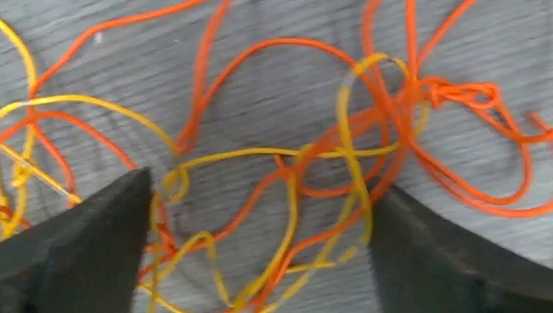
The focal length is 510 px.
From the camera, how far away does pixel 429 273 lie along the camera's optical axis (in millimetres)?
94

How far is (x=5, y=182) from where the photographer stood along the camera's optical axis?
6.77 inches

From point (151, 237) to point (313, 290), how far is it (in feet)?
0.18

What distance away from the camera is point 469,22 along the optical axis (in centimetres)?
14.3

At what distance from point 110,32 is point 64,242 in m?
0.09

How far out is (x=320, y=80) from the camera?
0.498 ft

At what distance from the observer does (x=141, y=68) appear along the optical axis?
15.9 cm

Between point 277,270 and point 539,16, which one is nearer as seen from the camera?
point 539,16

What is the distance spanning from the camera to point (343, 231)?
0.517 feet

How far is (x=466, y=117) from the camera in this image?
0.483 ft

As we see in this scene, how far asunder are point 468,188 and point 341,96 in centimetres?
4.6

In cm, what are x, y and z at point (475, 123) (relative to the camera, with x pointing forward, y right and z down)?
(14.7, 5.8, -1.0)

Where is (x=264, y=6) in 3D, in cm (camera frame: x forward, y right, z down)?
(15.1, -0.4, -4.6)

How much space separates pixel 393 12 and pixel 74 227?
0.10 metres

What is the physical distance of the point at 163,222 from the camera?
0.544ft

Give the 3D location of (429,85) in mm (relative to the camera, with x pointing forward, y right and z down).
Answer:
(147, 45, -21)

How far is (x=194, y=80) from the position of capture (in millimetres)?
157

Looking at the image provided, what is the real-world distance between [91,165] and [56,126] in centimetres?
1.8

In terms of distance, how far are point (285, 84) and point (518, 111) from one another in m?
0.07

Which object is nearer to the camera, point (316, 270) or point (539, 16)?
point (539, 16)
